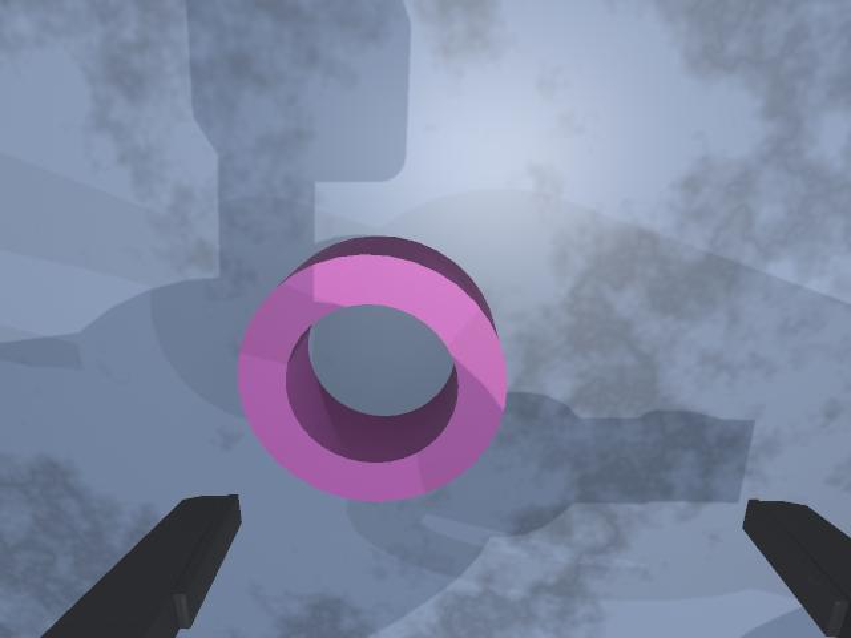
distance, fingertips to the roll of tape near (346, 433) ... 1.4 inches
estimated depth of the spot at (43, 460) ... 5.2 inches
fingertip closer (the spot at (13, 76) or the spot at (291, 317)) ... the spot at (291, 317)
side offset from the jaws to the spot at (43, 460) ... left by 4.0 inches
